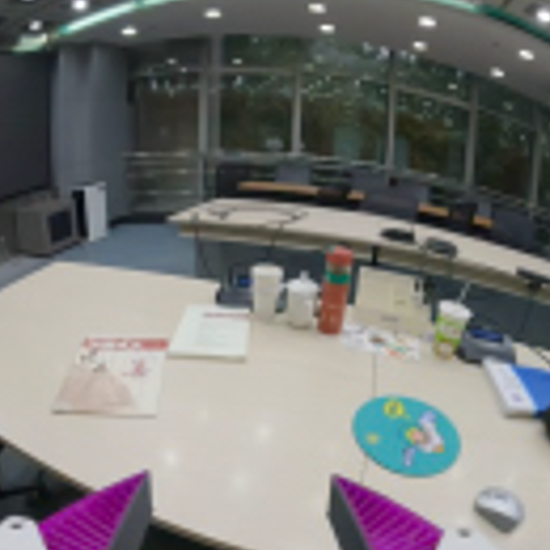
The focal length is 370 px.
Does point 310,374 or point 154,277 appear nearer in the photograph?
point 310,374

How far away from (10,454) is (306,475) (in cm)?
154.9

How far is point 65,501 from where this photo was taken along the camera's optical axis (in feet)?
3.576

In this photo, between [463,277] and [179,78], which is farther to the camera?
[179,78]

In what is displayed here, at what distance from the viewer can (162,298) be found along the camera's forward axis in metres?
1.114

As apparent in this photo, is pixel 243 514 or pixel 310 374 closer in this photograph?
pixel 243 514

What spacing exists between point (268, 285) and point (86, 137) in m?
4.626

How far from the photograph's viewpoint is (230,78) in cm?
502.8

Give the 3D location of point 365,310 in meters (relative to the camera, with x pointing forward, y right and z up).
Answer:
(1.024, 0.258, -0.095)

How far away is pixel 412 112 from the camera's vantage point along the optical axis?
4.841 m

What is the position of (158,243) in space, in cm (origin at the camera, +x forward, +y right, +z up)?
(428.1, -137.2, 41.2)

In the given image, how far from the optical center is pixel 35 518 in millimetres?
963

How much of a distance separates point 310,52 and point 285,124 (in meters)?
1.248

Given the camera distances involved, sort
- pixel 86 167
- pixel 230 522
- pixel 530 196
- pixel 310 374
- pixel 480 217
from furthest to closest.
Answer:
pixel 530 196
pixel 86 167
pixel 480 217
pixel 310 374
pixel 230 522

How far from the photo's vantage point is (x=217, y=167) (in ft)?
16.577

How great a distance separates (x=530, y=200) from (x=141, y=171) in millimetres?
6251

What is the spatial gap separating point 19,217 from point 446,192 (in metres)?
5.819

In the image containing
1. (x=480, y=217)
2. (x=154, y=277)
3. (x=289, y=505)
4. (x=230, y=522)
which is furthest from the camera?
(x=480, y=217)

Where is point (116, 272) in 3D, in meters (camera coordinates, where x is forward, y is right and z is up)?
(1.302, -0.588, 0.024)

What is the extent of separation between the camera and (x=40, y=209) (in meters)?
3.675

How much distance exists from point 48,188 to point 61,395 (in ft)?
15.103

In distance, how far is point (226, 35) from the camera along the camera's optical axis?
15.661 ft

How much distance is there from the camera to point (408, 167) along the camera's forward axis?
16.864 feet
